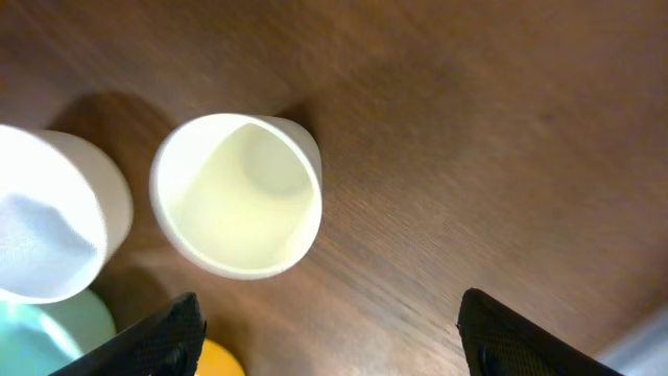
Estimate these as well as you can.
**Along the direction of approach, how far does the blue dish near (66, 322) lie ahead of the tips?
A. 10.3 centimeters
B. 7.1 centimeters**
A

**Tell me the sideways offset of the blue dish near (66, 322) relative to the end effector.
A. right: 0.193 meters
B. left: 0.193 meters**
B

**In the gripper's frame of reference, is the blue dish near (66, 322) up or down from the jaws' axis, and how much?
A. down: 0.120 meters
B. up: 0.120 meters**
A

